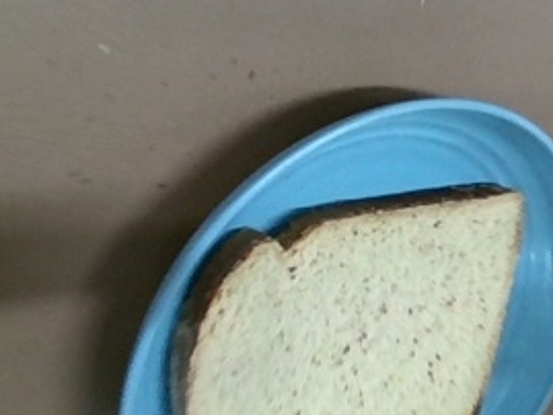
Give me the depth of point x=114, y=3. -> 220 mm.
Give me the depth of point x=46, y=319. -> 249 mm.
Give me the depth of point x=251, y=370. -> 275 mm.
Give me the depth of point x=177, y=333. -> 264 mm.
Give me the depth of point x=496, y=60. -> 293 mm.
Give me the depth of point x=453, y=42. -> 280 mm.
